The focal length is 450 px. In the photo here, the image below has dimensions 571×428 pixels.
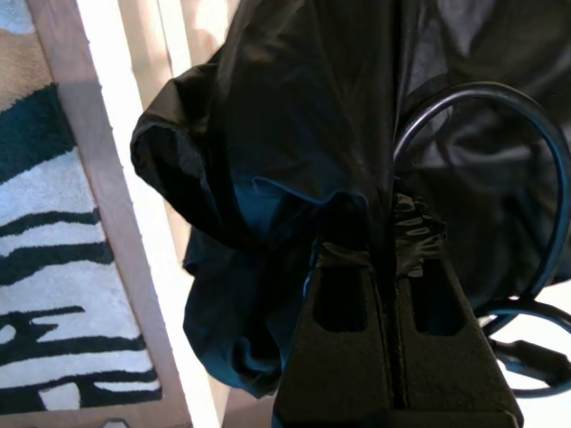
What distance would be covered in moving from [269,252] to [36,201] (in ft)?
2.331

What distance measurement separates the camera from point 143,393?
0.904 meters

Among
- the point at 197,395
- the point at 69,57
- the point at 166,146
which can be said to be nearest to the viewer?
the point at 166,146

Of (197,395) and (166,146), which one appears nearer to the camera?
(166,146)

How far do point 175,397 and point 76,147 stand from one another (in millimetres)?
514

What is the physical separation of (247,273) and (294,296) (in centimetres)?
1.8

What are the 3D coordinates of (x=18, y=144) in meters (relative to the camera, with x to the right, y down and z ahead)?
(-0.386, -0.102, 0.697)

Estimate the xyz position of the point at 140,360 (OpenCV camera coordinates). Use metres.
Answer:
(-0.265, 0.274, 0.867)

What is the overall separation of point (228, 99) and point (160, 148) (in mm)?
26

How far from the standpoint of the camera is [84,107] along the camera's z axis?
0.666m

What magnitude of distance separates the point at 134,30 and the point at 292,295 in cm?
18.4

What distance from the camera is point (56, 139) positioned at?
69.0cm

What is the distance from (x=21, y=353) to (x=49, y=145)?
41.8 cm

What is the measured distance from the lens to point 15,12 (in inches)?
24.19

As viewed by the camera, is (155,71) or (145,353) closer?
(155,71)

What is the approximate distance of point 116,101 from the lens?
0.239 m

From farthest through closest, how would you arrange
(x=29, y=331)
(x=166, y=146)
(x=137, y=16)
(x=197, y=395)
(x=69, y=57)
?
1. (x=29, y=331)
2. (x=69, y=57)
3. (x=197, y=395)
4. (x=137, y=16)
5. (x=166, y=146)

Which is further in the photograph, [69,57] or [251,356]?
[69,57]

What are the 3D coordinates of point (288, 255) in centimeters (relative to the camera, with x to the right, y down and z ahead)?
(0.1, 1.2, 13.3)

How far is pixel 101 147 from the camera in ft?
2.267

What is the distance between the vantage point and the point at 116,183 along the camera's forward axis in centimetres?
71.5

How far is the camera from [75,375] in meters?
0.887

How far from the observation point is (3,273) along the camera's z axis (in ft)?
2.605
